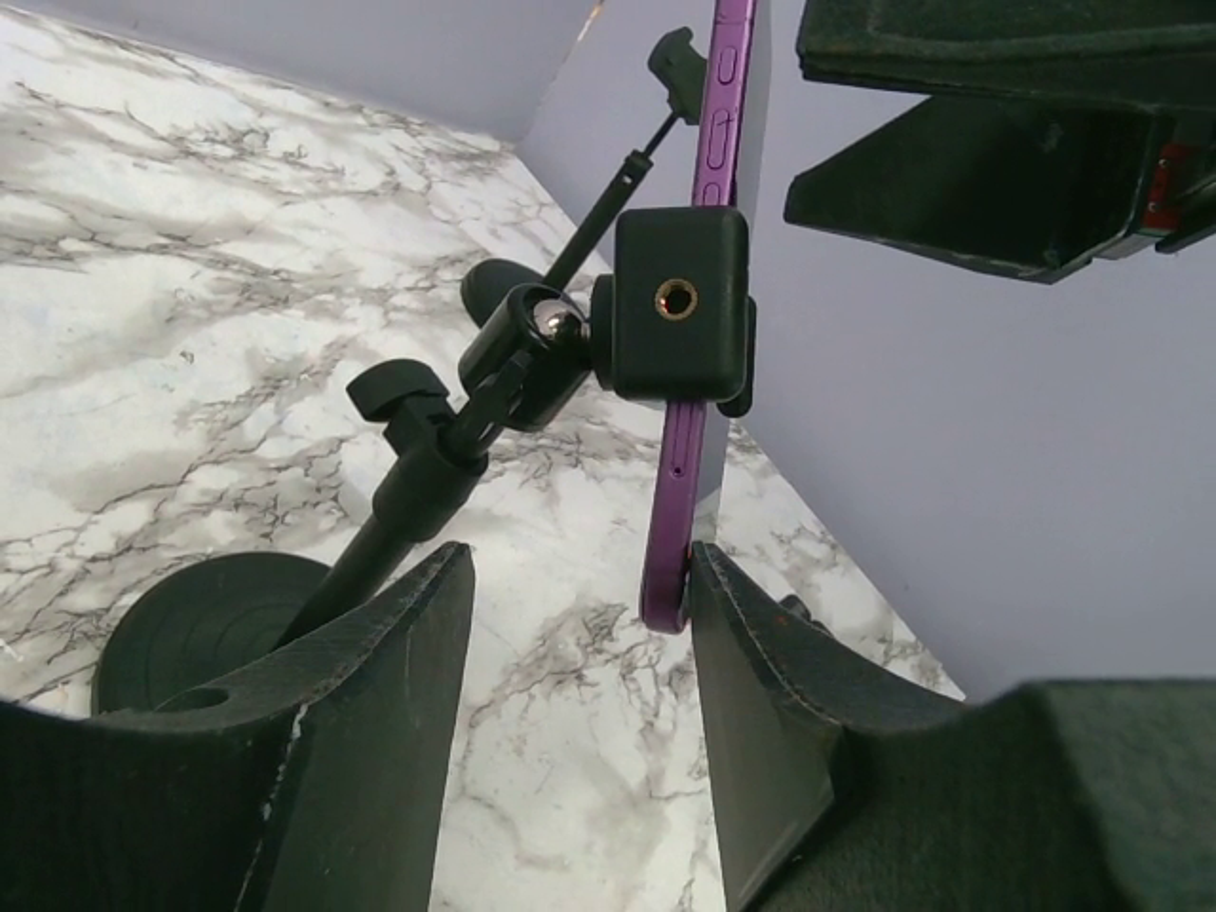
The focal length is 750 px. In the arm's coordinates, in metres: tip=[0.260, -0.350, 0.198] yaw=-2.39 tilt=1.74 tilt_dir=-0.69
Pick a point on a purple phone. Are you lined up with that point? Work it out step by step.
Purple phone: pixel (669, 546)
Going straight down, the gripper lands at: (270, 884)
Gap right in the picture ~ 0.012 m
Gap up in the picture ~ -0.002 m
Picture right, in the arm's axes = (cos(yaw), sin(yaw)) = (cos(-2.39), sin(-2.39)) = (-0.731, -0.683)
Picture up, in the arm's axes = (-sin(yaw), cos(yaw)) = (0.683, -0.731)
Move = gap right * picture right + gap up * picture up = 0.012 * (-0.731, -0.683) + (-0.002) * (0.683, -0.731) = (-0.010, -0.007) m
Goal = tip + move = (0.260, -0.350) + (-0.010, -0.007) = (0.250, -0.357) m
Distance to move = sqrt((-0.010)**2 + (-0.007)**2) = 0.012 m
Lined up (within 0.02 m)? 0.012 < 0.02, so yes
